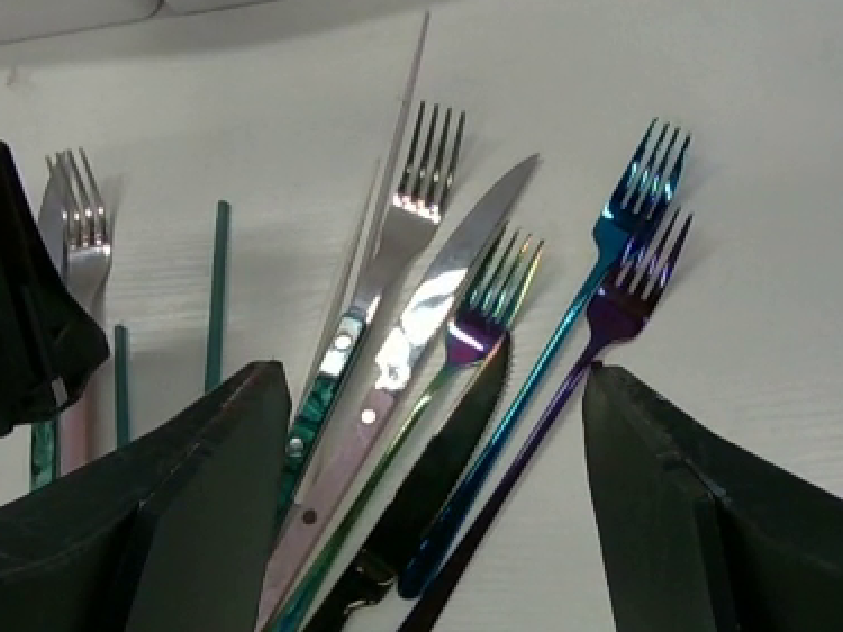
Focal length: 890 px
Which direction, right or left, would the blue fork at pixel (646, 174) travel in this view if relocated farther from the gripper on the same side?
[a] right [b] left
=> [a] right
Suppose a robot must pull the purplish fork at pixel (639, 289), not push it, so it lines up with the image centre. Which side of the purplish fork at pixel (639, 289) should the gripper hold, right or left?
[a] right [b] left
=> [b] left
